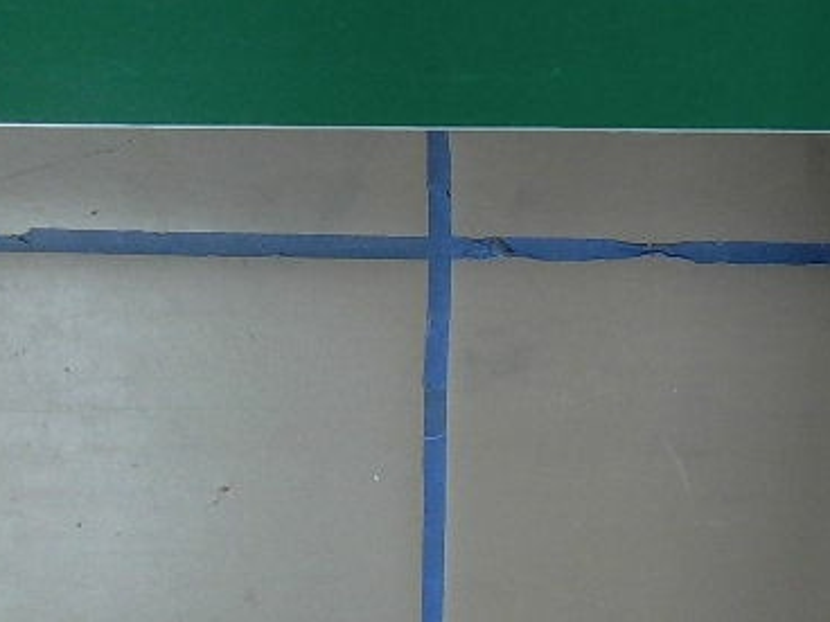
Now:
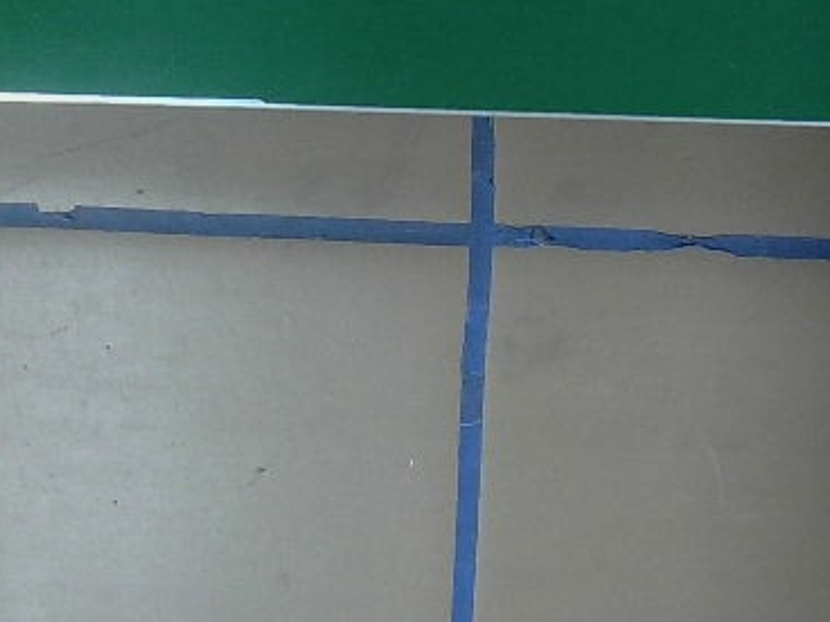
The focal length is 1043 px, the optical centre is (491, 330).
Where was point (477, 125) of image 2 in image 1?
[432, 138]
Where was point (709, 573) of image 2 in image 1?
[679, 582]
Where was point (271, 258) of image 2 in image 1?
[229, 276]
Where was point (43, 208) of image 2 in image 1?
out of view
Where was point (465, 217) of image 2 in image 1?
[423, 230]
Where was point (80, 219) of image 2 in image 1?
[34, 242]
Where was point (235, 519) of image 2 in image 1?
[200, 539]
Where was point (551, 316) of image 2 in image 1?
[512, 328]
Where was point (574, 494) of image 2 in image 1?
[541, 506]
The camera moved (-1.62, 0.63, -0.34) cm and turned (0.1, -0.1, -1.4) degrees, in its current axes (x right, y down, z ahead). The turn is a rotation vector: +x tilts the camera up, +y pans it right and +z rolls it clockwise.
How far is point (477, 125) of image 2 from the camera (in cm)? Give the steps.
Match in image 1: (432, 138)
Lens distortion: small
Without the rotation = (432, 138) rotated by (-0.1, 0.1, 1.4) degrees = (439, 139)
Disparity in x = 439 − 477 = -38 px
Pixels from centre = 439 − 491 = -52 px
Depth = (focal length × move right − pixels from centre × move ahead) / disparity = (1043 × (-1.62) − (-52) × (-0.34)) / (-38) = (-1689.66 − 17.68) / (-38) = -1707.34 / (-38) = 44.9 cm
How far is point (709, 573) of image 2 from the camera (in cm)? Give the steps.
Match in image 1: (679, 582)
Lens distortion: small
Without the rotation = (679, 582) rotated by (-0.1, 0.1, 1.4) degrees = (675, 589)
Disparity in x = 675 − 709 = -34 px
Pixels from centre = 675 − 491 = 184 px
Depth = (focal length × move right − pixels from centre × move ahead) / disparity = (1043 × (-1.62) − 184 × (-0.34)) / (-34) = (-1689.66 − (-62.56)) / (-34) = -1627.1 / (-34) = 47.9 cm
